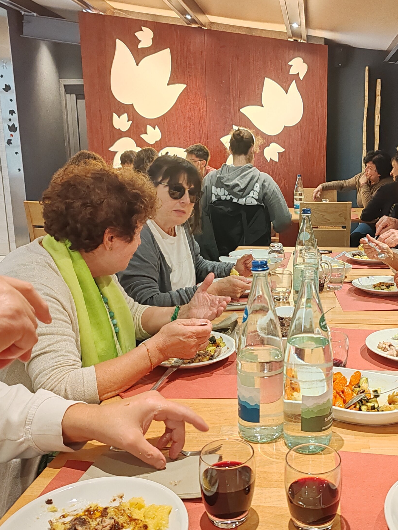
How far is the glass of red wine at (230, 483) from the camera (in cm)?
76.0
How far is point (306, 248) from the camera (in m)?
1.798
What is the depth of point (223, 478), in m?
0.722
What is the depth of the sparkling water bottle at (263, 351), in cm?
96.8
